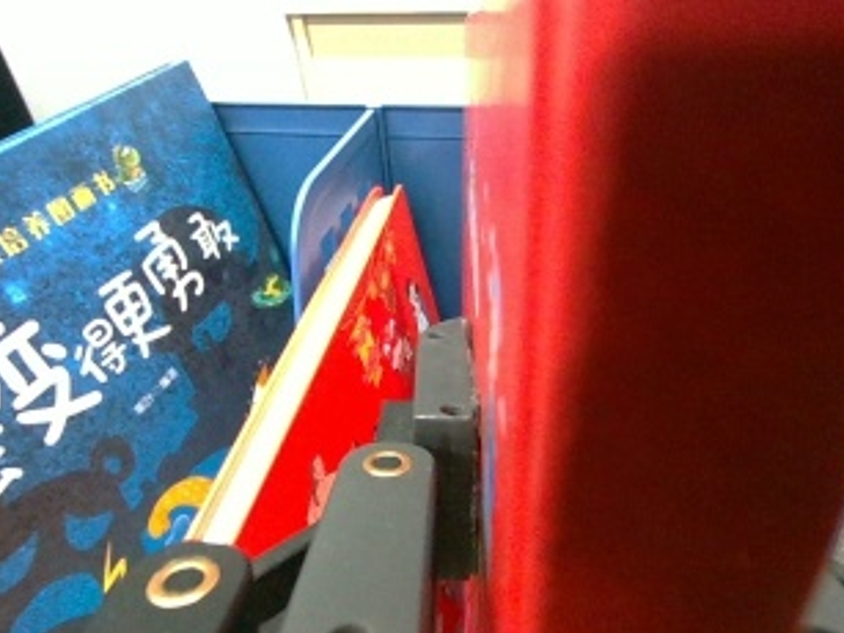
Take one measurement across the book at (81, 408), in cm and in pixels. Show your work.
Real size ~ 16.3 cm
Opposite edges: (81, 108), (81, 623)
Size in pixels = 623 - 108 = 515 px
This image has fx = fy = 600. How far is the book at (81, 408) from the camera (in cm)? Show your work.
Depth = focal length * real size / size in pixels = 600 * 16.3 / 515 = 19.0 cm
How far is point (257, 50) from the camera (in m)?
1.34
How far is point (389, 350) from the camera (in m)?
0.21
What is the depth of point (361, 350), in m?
0.18
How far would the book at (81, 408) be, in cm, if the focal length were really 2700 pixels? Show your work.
Depth = focal length * real size / size in pixels = 2700 * 16.3 / 515 = 85.5 cm
